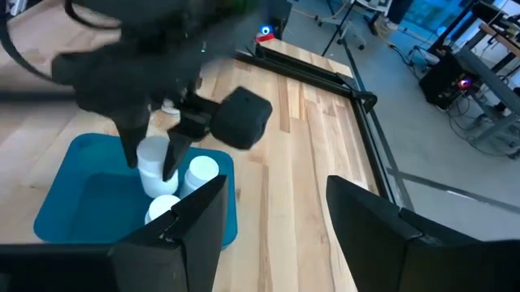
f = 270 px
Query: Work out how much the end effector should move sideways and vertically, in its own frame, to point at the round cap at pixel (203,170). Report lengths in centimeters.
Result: The alignment correction needed for the round cap at pixel (203,170) in the gripper frame is 7.7cm to the left and 8.5cm down.
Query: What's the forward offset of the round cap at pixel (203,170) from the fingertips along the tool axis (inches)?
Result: Roughly 7.5in.
